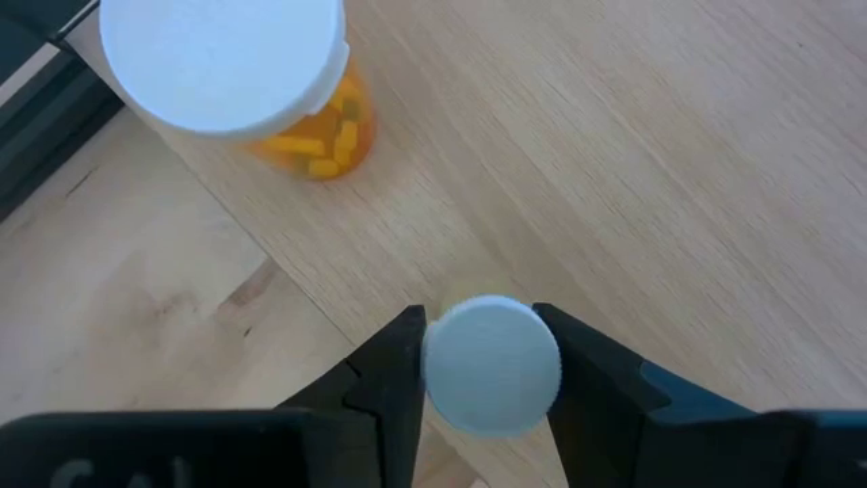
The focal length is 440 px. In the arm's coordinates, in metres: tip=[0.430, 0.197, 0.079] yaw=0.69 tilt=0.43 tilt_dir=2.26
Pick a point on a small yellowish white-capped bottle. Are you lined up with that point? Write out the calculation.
Small yellowish white-capped bottle: pixel (491, 366)
Going straight down, the gripper lands at: (478, 324)
Offset right in the picture ≈ 0.001 m
Offset up in the picture ≈ -0.006 m
Picture right, in the arm's axes = (cos(yaw), sin(yaw)) = (cos(0.69), sin(0.69)) = (0.771, 0.637)
Picture up, in the arm's axes = (-sin(yaw), cos(yaw)) = (-0.637, 0.771)
Move = offset right · picture right + offset up · picture up = 0.001 · (0.771, 0.637) + (-0.006) · (-0.637, 0.771) = (0.005, -0.004) m
Goal = tip + move = (0.430, 0.197) + (0.005, -0.004) = (0.435, 0.193) m
Length of the move = √(0.005² + (-0.004)²) = 0.006 m
Lined up (within 0.02 m)? 0.006 < 0.02, so yes
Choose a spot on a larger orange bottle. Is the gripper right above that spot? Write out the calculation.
Larger orange bottle: pixel (291, 95)
Going straight down, the gripper lands at: (478, 324)
Offset right in the picture ≈ -0.036 m
Offset up in the picture ≈ 0.044 m
Picture right, in the arm's axes = (cos(yaw), sin(yaw)) = (cos(0.69), sin(0.69)) = (0.771, 0.637)
Picture up, in the arm's axes = (-sin(yaw), cos(yaw)) = (-0.637, 0.771)
Move = offset right · picture right + offset up · picture up = -0.036 · (0.771, 0.637) + 0.044 · (-0.637, 0.771) = (-0.056, 0.011) m
Goal = tip + move = (0.430, 0.197) + (-0.056, 0.011) = (0.374, 0.208) m
Length of the move = √((-0.056)² + 0.011²) = 0.057 m
Lined up (within 0.02 m)? 0.057 ≥ 0.02, so no
